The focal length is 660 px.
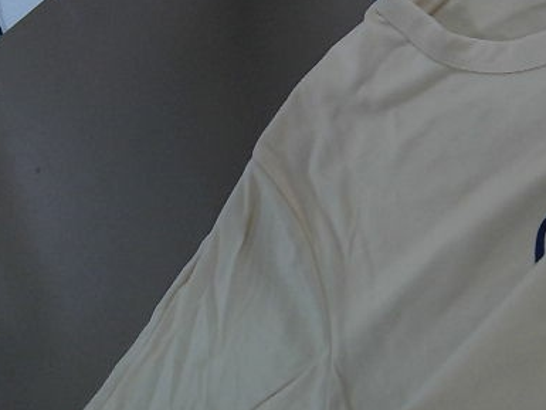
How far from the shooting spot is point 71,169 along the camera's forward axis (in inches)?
18.59

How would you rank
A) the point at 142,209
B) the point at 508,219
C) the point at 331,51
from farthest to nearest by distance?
the point at 142,209
the point at 331,51
the point at 508,219

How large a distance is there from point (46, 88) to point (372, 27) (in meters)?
0.254

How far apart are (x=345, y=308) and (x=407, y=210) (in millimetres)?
66

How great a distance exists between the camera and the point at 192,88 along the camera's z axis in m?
0.430

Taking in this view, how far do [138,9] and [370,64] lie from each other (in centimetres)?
18.0

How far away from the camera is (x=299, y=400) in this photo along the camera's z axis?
1.256 ft

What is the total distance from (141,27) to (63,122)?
0.091 metres

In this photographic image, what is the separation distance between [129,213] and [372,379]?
19.3 cm

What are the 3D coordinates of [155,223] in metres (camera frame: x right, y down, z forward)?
(-0.077, 0.012, 0.437)

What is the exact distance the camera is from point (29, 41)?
0.499m

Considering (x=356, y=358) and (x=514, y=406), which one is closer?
(x=514, y=406)

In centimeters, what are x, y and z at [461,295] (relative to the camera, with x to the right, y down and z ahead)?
(9.9, 4.8, 34.4)

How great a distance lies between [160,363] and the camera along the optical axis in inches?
16.83

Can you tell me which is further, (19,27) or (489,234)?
(19,27)

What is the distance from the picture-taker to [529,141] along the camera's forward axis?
0.331 meters

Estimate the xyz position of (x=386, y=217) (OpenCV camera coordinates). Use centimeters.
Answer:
(6.3, 0.7, 36.5)

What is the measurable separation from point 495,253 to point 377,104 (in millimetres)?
105

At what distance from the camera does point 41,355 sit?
474mm

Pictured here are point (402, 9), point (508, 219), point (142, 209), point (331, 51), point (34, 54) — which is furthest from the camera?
point (34, 54)

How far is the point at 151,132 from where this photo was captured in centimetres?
44.3

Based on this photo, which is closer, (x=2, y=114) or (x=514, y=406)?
(x=514, y=406)

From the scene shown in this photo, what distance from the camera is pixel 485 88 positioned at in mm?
343
